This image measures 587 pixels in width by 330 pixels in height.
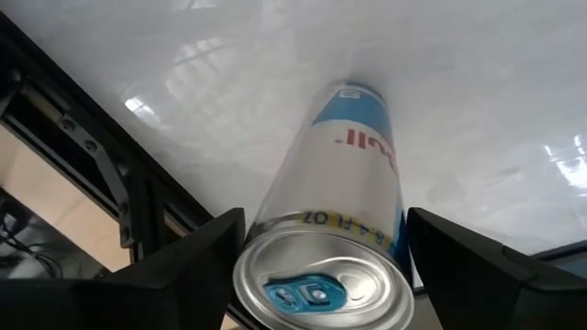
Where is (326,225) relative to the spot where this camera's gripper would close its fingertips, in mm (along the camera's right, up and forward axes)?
(-2, 4, -31)

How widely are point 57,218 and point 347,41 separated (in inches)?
13.68

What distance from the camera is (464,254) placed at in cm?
7.4

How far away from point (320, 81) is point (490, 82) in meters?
0.097

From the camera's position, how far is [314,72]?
185mm

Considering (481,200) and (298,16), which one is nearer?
(298,16)

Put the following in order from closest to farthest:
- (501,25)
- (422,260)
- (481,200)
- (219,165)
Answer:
(422,260), (501,25), (481,200), (219,165)

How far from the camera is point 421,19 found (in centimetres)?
15.8

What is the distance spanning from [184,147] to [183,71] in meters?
0.062

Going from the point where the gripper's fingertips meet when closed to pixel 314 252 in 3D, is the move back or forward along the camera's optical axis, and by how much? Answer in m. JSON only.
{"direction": "back", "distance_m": 0.030}

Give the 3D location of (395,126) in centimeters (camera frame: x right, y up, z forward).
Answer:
(6.5, 2.7, 19.3)

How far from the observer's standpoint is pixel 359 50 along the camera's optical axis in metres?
0.173

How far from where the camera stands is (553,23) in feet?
0.484

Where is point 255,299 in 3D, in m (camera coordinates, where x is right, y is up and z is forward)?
(-0.013, -0.041, 0.092)

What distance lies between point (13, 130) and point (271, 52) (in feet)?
0.739

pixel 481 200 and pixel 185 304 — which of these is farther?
pixel 481 200

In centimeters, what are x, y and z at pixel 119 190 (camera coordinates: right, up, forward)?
(-13.7, -1.7, 22.8)

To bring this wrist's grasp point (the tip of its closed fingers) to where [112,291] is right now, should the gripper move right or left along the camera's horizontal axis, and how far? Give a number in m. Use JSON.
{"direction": "left", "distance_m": 0.036}

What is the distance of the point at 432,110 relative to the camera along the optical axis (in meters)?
0.183

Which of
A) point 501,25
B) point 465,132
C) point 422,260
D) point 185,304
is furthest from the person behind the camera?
point 465,132

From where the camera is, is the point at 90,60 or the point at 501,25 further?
the point at 90,60

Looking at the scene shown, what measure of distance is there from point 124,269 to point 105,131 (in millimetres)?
204

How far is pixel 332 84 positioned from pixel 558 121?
0.133 meters

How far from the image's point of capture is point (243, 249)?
8.5cm

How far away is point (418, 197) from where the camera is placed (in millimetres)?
218

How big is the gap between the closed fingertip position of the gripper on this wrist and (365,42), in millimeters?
113

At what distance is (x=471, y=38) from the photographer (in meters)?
0.158
